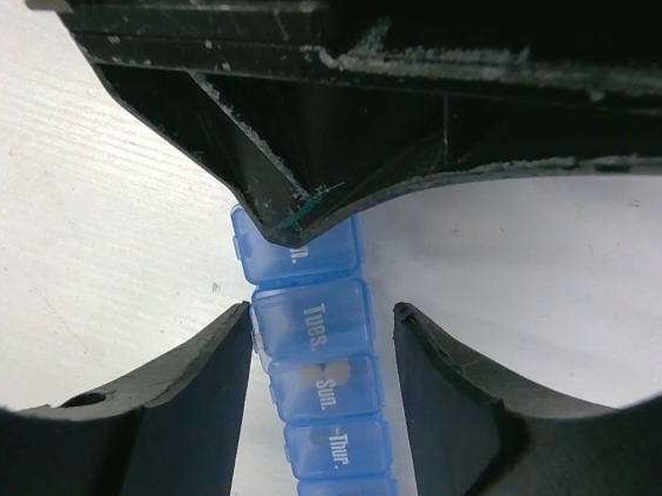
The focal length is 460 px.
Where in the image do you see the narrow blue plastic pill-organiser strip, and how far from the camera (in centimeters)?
(323, 447), 16.4 centimeters

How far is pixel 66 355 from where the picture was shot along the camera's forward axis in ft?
0.607

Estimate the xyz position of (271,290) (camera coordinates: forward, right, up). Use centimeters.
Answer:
(14.4, -1.8, -1.3)

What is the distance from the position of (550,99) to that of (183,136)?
2.87 inches

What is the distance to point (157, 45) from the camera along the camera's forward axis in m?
0.064

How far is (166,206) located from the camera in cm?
16.3

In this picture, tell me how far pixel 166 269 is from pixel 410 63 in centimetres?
14.1

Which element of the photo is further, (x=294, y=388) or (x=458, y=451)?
(x=294, y=388)

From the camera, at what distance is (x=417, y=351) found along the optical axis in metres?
0.108

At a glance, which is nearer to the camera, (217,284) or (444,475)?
(444,475)

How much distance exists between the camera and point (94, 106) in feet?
0.500

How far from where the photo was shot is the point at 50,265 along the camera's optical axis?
17.2cm

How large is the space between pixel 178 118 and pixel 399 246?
0.094 m

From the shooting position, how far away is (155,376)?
0.284 feet

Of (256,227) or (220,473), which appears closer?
(220,473)

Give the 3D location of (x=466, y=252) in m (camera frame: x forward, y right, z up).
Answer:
(0.165, 0.048, -0.002)

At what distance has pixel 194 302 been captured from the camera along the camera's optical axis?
6.90 inches

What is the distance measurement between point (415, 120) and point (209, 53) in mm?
34
